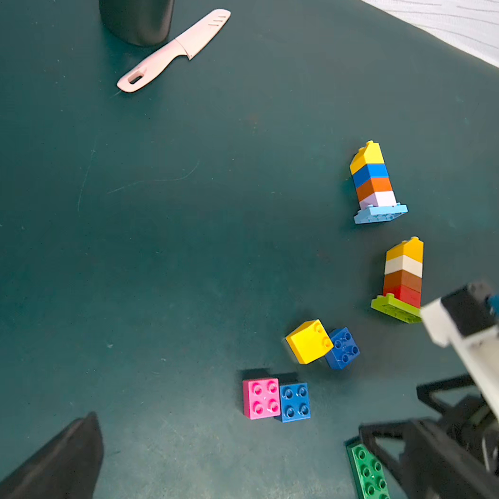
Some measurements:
Would you need to add to the long green brick near (367, 466)'s x-coordinate to reach the centre's x?
no
Loading items starting from the right side of the image, is the pink brick near (259, 390) loaded before or after the long green brick near (367, 466)?
after
In standard image coordinates, where y grows downward, which of the long green brick near (367, 466) or the yellow brick near (310, 340) has the smaller y value?
the yellow brick
